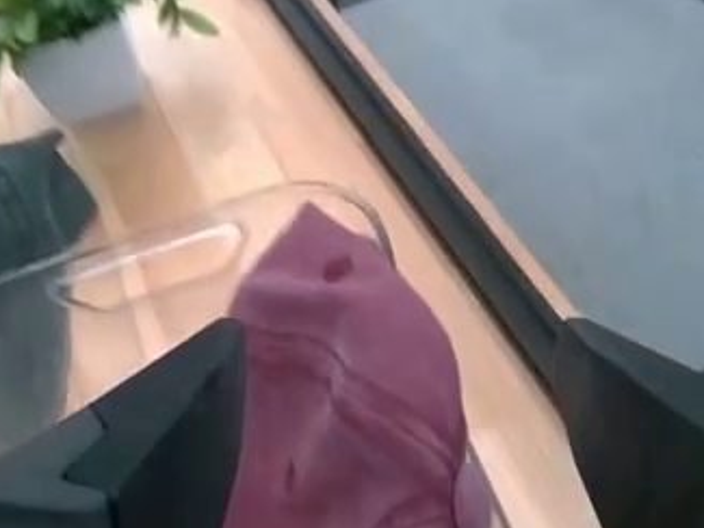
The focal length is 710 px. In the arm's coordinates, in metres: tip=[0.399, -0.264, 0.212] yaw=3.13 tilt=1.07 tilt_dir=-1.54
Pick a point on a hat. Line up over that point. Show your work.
Hat: at (339, 399)
Going straight down, the gripper lands at: (394, 506)
Offset right in the image ≈ -0.011 m
Offset up in the image ≈ 0.025 m
Image right, in the arm's axes = (cos(yaw), sin(yaw)) = (cos(3.13), sin(3.13)) = (-1.000, 0.012)
Image up, in the arm's axes = (-sin(yaw), cos(yaw)) = (-0.012, -1.000)
Move = offset right × image right + offset up × image up = -0.011 × (-1.000, 0.012) + 0.025 × (-0.012, -1.000) = (0.011, -0.025) m
New position = tip + move = (0.399, -0.264) + (0.011, -0.025) = (0.410, -0.289) m
Distance to move = √(0.011² + (-0.025)²) = 0.027 m
Lined up before the move (within 0.02 m)? 0.027 ≥ 0.02, so no
